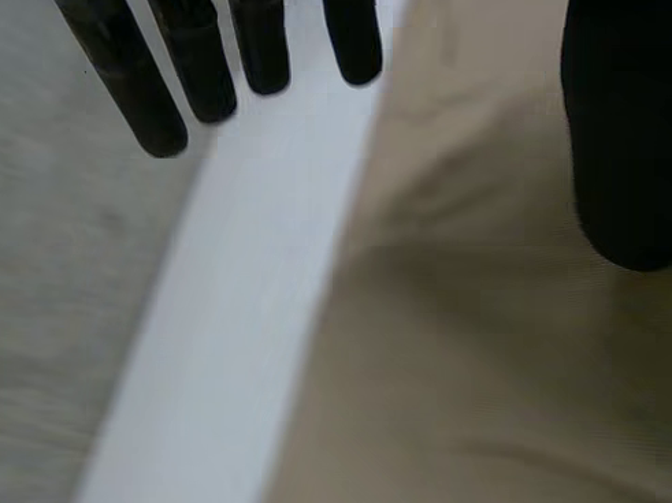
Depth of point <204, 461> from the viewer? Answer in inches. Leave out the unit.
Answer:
11.3
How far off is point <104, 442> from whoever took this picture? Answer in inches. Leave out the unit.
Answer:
19.0
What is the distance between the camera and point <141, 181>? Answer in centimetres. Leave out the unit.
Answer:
61.8
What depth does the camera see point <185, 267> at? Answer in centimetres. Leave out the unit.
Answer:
51.0
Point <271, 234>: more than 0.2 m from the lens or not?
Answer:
Yes
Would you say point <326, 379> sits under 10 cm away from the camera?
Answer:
No
